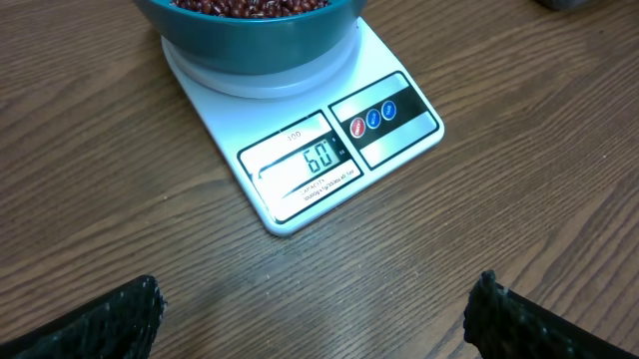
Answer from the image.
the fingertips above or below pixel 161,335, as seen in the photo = above
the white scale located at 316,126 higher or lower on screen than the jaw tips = higher
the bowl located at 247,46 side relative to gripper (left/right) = left
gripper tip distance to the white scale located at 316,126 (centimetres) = 14.8
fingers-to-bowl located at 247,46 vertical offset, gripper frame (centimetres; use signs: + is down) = -6.1
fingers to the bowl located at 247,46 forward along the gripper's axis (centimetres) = 10.7
